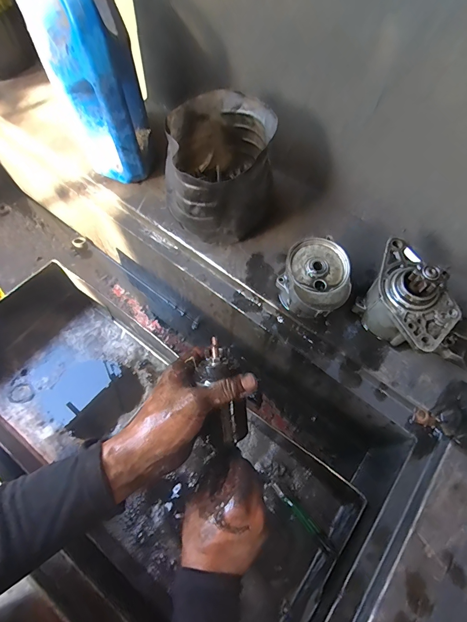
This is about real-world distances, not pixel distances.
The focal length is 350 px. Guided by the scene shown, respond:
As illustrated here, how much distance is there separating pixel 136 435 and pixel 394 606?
0.34 metres

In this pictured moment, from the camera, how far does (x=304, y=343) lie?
0.54m

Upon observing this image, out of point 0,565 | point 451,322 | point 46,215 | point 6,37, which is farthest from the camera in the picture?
point 46,215

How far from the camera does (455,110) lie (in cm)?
41.0

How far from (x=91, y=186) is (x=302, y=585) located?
0.76 meters

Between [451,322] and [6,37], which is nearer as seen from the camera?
[451,322]

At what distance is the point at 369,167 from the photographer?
52.4 centimetres

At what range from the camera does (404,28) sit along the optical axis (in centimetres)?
39.1

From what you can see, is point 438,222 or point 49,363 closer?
point 438,222

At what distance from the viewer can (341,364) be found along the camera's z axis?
530 millimetres

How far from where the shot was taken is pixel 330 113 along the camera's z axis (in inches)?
19.97

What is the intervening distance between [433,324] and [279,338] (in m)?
0.21

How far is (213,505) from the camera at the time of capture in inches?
13.19

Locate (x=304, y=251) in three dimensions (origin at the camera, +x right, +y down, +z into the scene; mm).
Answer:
(105, -87, 514)

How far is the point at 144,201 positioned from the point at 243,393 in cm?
42.5

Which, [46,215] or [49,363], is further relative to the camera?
[46,215]

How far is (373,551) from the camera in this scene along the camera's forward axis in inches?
16.63

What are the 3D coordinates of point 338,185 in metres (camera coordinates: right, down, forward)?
(0.171, -0.204, 0.570)

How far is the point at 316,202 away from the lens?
23.54 inches

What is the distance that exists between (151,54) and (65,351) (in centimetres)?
59.4

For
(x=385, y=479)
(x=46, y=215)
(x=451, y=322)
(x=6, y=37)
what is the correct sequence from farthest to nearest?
(x=46, y=215), (x=6, y=37), (x=385, y=479), (x=451, y=322)

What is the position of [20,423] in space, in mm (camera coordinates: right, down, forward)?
(-386, 204, 634)

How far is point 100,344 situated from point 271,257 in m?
0.40
